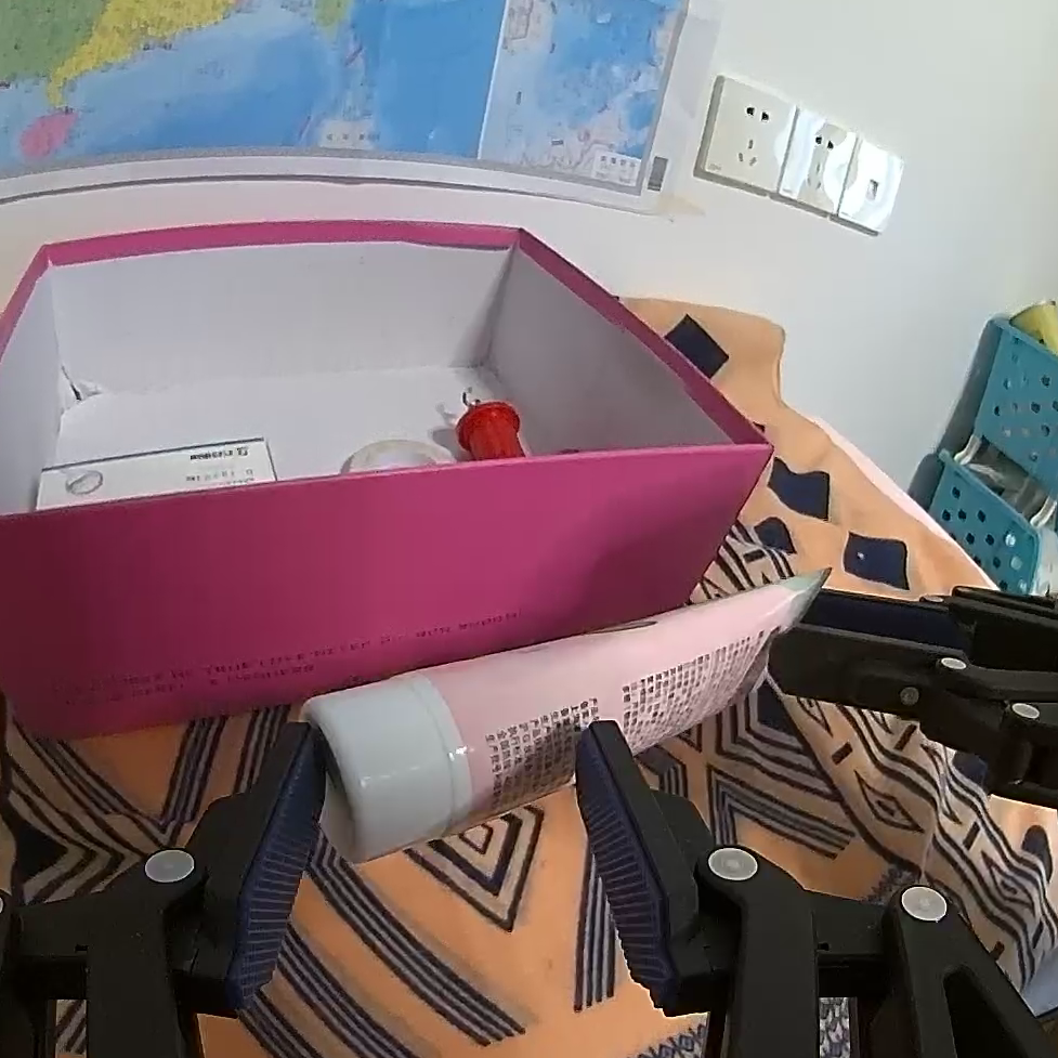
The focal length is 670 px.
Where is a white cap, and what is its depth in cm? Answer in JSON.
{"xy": [399, 789], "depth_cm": 10.7}
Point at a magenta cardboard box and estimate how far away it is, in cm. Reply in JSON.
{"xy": [302, 344], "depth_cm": 39.1}
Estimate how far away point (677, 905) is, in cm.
7.2
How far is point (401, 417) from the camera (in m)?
0.390
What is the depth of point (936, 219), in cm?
50.3
